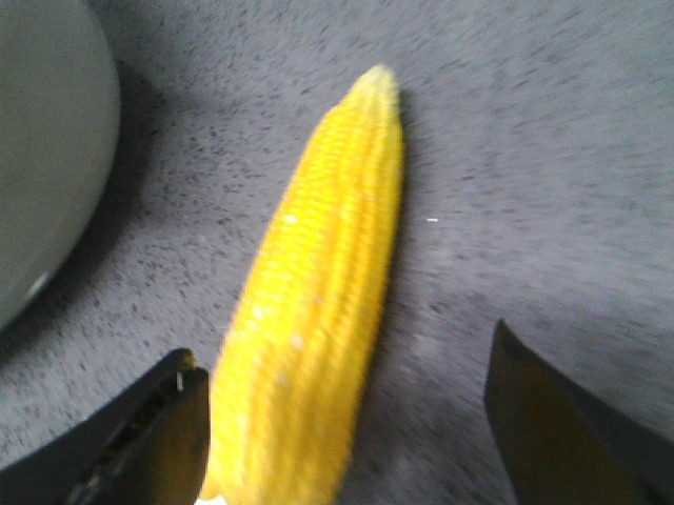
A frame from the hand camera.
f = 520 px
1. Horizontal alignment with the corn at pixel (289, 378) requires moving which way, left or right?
left
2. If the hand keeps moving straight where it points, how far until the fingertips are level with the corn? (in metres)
0.043 meters
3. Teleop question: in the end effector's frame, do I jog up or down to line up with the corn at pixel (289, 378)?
down
